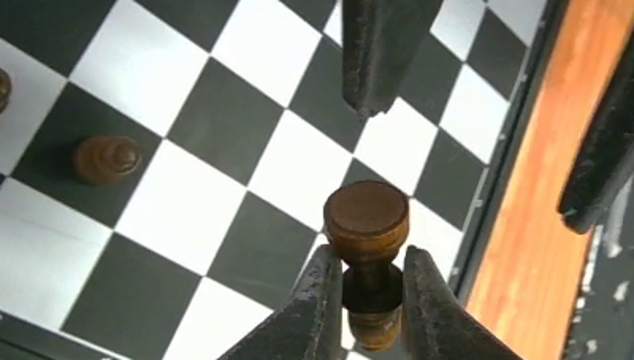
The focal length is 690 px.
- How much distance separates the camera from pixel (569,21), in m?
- About 0.40 m from the camera.
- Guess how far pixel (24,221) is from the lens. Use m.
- 0.22 m or so.
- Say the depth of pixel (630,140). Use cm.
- Maybe 10 cm.
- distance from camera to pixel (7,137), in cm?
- 22 cm.
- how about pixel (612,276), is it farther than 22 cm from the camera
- Yes.
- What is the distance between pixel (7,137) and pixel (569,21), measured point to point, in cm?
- I'd say 32 cm.
